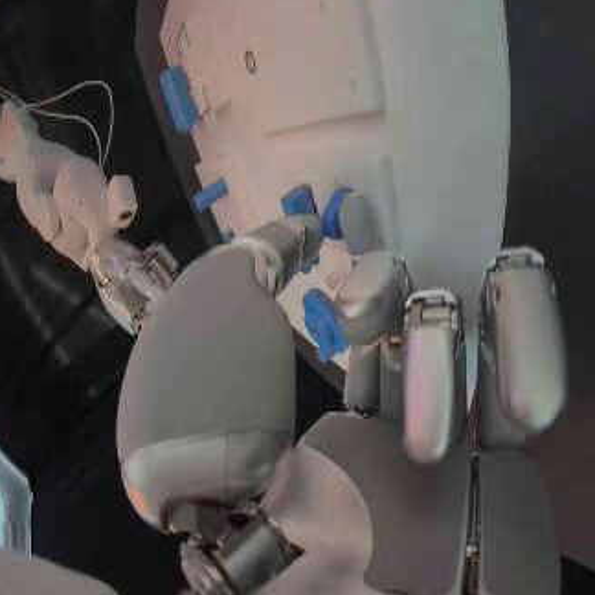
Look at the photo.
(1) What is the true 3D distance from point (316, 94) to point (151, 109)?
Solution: Somewhere around 53.6 cm.
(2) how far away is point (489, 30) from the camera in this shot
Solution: Looks like 5.0 cm.
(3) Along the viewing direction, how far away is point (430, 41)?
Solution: It's 6.8 cm away.
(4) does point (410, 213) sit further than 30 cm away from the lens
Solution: nope
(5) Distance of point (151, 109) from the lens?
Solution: 44.7 cm.
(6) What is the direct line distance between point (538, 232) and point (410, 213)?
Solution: Just about 6.6 cm.
